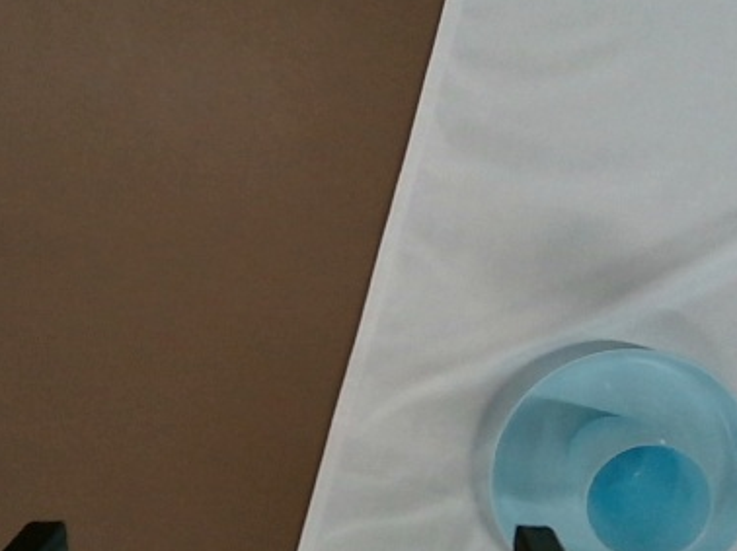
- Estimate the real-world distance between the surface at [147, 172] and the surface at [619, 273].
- 33cm.
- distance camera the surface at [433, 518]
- 55cm.
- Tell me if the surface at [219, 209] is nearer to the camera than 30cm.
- Nope.
